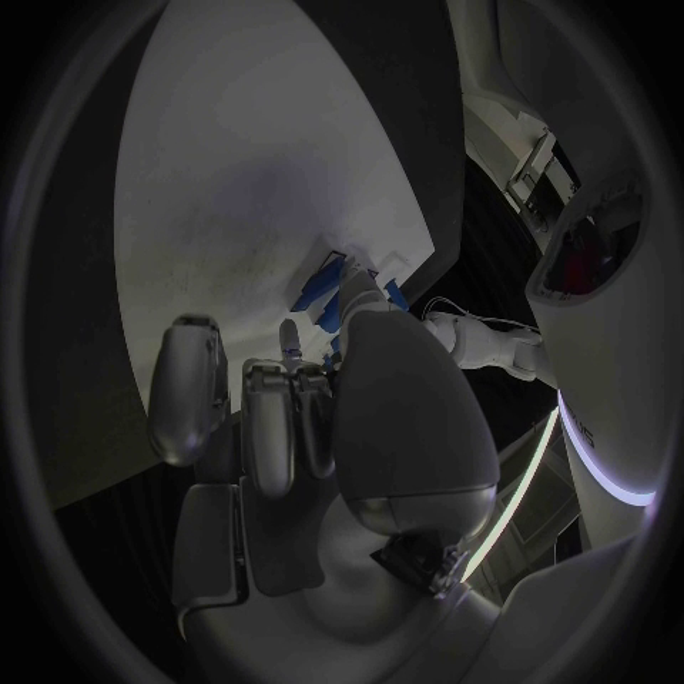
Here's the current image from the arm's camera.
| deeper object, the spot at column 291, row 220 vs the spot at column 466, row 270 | The spot at column 466, row 270 |
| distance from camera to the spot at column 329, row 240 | 14 cm |
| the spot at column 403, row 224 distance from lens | 18 cm |
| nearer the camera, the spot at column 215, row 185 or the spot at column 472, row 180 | The spot at column 215, row 185 |
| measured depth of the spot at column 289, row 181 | 8 cm |
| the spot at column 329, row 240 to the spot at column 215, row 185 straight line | 9 cm |
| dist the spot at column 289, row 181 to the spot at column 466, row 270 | 124 cm |
